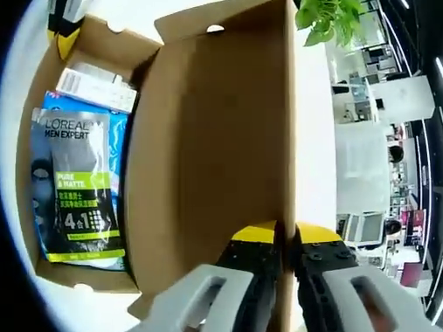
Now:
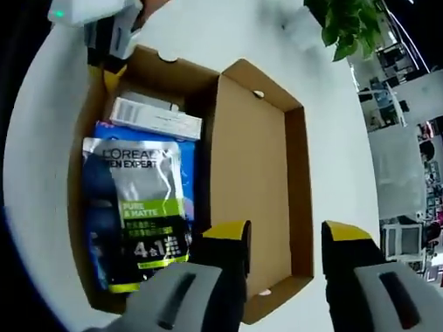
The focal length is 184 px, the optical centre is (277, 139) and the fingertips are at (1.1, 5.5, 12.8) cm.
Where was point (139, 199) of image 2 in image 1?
[70, 170]
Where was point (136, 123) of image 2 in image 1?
[76, 94]
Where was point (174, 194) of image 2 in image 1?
[101, 167]
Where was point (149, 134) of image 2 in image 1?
[87, 105]
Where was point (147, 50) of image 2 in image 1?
[97, 20]
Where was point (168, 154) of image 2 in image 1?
[99, 126]
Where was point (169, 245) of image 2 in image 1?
[93, 219]
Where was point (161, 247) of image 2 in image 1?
[86, 220]
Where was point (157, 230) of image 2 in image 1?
[83, 202]
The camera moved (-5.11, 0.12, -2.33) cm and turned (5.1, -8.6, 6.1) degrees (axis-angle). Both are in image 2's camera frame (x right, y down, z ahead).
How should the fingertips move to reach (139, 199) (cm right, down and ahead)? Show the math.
In image 1: (70, 170)
Lens distortion: too large to triangulate
Depth: about 14.3 cm
Right of the camera: about -14.3 cm
Down from the camera: about 6.2 cm
Offset = (right, down, depth) - fingertips = (-14.3, 6.2, 14.3) - (1.1, 5.5, 12.8) = (-15.4, 0.7, 1.5) cm
Between the fingers? no
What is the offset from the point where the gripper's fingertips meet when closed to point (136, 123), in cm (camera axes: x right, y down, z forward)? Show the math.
In image 1: (76, 94)
Lens distortion: too large to triangulate
Depth: about 15.9 cm
Right of the camera: about -15.5 cm
Down from the camera: about -1.8 cm
Offset = (right, down, depth) - fingertips = (-15.5, -1.8, 15.9) - (1.1, 5.5, 12.8) = (-16.6, -7.3, 3.1) cm
Between the fingers? no
